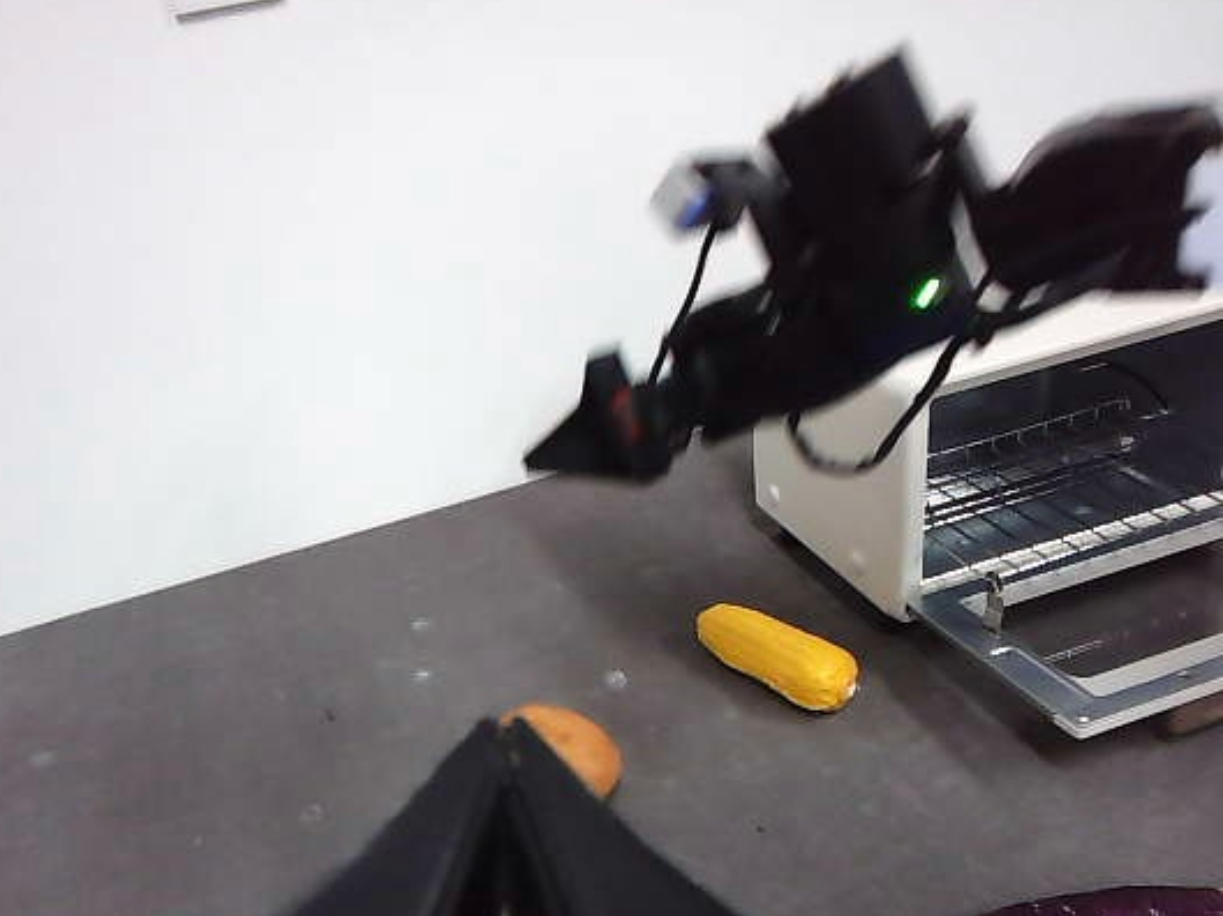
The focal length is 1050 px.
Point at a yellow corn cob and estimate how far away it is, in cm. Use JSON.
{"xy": [784, 655], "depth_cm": 69.5}
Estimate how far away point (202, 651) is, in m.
0.875
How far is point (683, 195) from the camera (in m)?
0.498
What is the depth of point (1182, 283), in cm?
41.2
